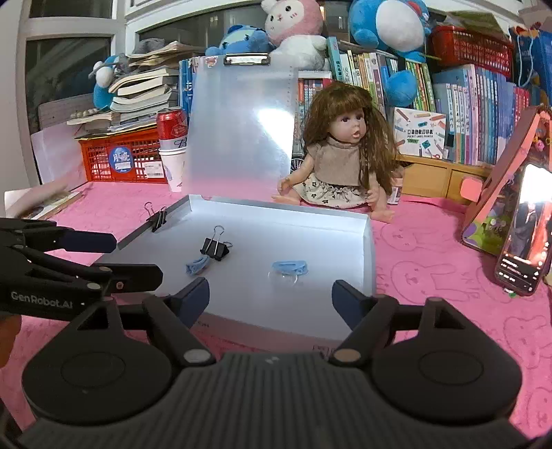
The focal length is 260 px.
Operator: How far away does point column 182, row 303 sit from the point where this was shot? (in cm) A rough figure will do.
Robot: 10 cm
Operator: Let me know the depth of point column 464, row 65. (in cm) A rough figure will do.
Robot: 37 cm
Operator: As seen in the photo, which lies farther from the camera: point column 401, row 78 or point column 288, row 277?
Robot: point column 401, row 78
Operator: For this image, is point column 365, row 136 less than 20 cm away from the camera?
Robot: no
Operator: What is the distance between point column 182, row 303 and point column 464, row 65, measured point to point? (in cm) A rough figure will do.
Robot: 65 cm
Operator: How far is point column 254, row 43 from me, looking through this camera? (in cm) A rough figure will do.
Robot: 48 cm
Operator: What's the z-distance of point column 346, row 191 from the camera? (in cm) A rough figure will do.
Robot: 46 cm
Operator: From point column 346, row 191, how far is point column 254, row 43? (in cm) A rough figure will do.
Robot: 39 cm
